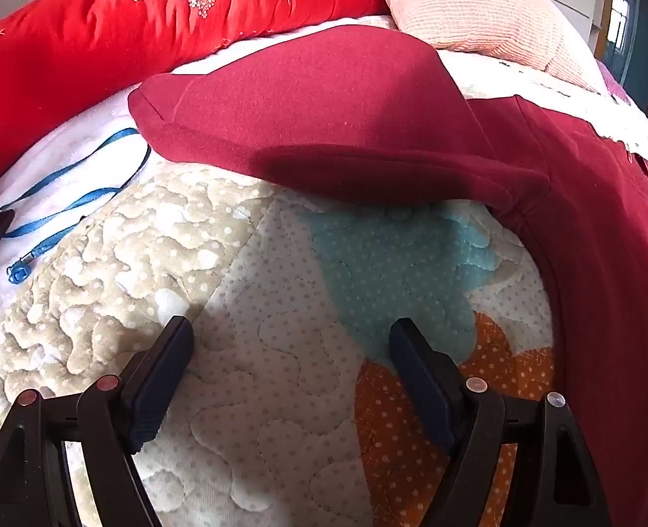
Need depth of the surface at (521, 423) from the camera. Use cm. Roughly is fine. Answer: 6 cm
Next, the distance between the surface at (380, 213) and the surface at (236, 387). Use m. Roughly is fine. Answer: 0.11 m
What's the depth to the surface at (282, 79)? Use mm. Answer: 145 mm
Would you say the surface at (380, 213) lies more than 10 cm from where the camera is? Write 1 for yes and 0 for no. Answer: 1
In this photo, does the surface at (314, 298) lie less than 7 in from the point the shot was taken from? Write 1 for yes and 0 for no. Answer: 1
